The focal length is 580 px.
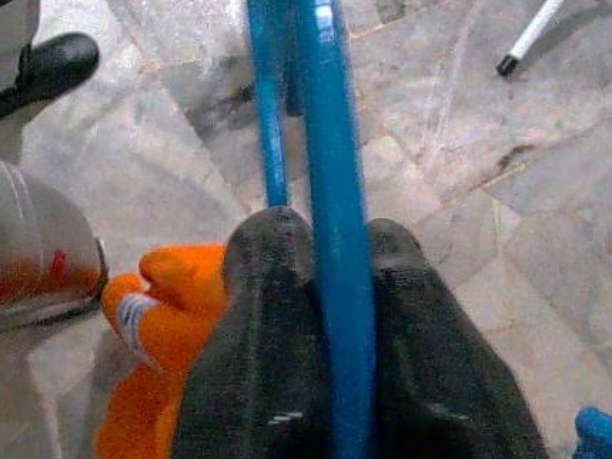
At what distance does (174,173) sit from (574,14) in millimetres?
759

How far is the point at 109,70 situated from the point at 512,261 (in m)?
0.68

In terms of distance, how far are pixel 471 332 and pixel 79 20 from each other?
0.84 meters

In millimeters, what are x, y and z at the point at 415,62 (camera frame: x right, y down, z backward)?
(175, -268, -939)

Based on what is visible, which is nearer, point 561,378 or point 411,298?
point 411,298

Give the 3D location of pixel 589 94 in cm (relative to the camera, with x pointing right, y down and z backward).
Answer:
(49.4, -23.5, -103.2)

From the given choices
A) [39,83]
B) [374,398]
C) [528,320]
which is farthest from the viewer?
[528,320]

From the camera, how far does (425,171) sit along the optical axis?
0.92 m

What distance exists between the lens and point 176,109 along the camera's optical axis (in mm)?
810

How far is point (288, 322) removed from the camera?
0.07m

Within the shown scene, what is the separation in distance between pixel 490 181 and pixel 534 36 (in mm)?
243

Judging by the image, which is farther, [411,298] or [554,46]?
[554,46]

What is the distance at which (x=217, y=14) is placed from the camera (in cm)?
84.5

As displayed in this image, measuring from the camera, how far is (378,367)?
2.53 inches

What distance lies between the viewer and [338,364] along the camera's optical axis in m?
0.06

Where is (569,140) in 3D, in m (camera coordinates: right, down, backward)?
(0.449, -0.152, -1.009)

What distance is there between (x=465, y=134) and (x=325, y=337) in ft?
3.07

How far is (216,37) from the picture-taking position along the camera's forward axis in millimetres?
840

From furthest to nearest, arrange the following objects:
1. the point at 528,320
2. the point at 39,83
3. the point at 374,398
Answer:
1. the point at 528,320
2. the point at 39,83
3. the point at 374,398

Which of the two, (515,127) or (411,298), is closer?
(411,298)

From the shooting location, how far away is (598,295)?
994 mm

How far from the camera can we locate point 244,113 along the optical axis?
0.84 meters

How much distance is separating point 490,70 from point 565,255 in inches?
13.10
